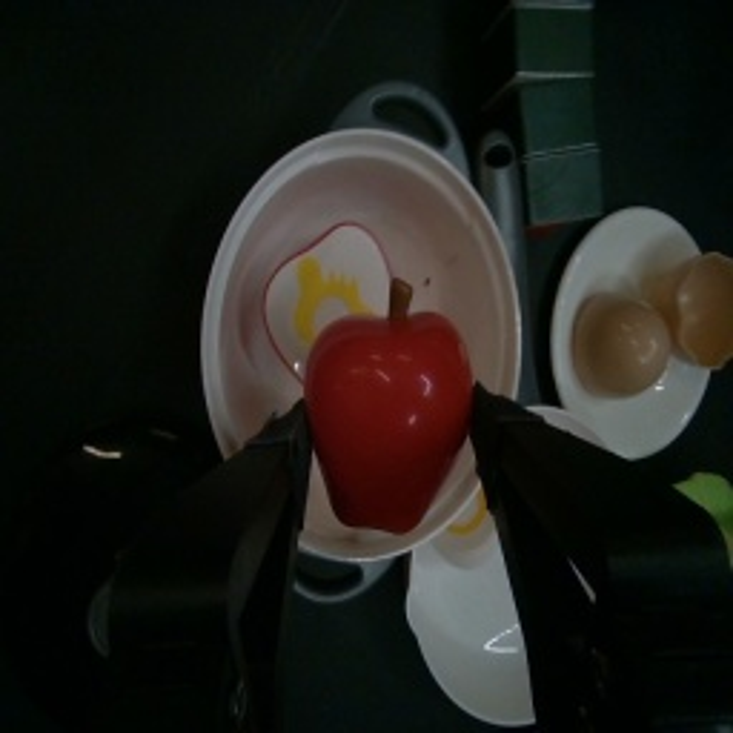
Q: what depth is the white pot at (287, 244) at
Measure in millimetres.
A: About 181 millimetres.
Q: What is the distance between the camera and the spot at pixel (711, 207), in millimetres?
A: About 257 millimetres.
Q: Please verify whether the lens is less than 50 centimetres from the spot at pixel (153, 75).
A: Yes.
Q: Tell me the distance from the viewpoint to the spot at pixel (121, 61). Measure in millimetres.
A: About 193 millimetres.
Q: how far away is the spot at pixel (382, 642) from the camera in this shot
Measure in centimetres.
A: About 22.2 centimetres.
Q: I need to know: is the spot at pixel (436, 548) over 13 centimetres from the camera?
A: Yes.
